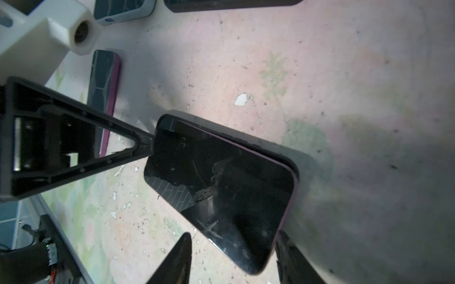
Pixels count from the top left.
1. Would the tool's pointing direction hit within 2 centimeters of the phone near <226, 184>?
Yes.
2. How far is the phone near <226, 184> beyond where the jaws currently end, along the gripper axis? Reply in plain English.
Along where the gripper points, the separation between its tips and the phone near <226, 184> is 37 millimeters.
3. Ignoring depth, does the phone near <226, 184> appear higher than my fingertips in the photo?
Yes.
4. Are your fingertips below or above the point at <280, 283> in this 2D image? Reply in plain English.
In the 2D image, the fingertips are above the point at <280, 283>.
